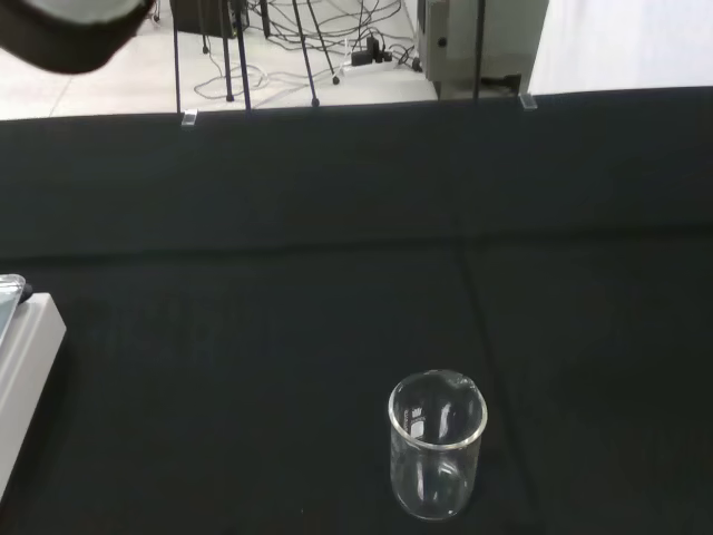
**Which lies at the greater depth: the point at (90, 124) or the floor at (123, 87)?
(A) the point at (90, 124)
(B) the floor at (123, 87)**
B

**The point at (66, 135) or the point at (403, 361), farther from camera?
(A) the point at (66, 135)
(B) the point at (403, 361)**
A

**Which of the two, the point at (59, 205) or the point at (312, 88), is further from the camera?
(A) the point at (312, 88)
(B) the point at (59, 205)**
A

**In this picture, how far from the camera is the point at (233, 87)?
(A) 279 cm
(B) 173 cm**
A

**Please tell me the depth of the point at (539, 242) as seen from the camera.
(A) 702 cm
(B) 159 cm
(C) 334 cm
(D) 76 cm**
D

